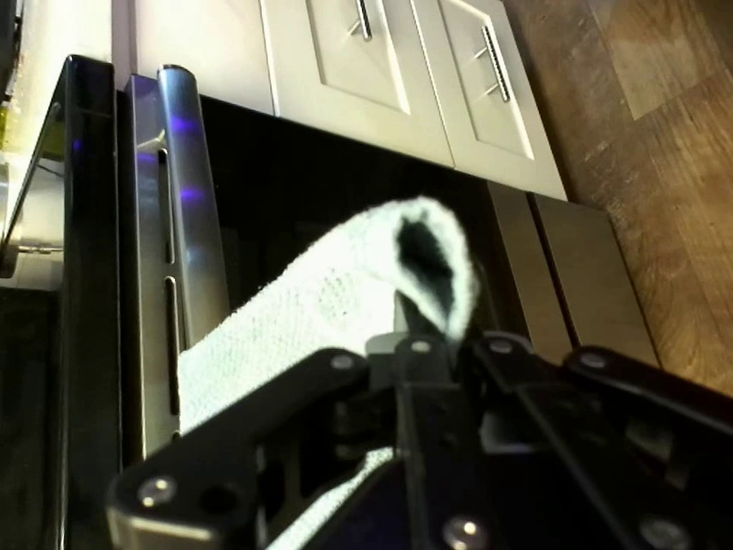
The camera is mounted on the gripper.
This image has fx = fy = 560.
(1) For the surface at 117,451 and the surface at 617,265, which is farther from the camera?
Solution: The surface at 617,265.
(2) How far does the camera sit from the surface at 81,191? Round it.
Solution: 43 centimeters.
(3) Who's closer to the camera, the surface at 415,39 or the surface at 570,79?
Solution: The surface at 415,39.
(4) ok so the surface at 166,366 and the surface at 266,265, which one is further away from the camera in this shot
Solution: The surface at 266,265.
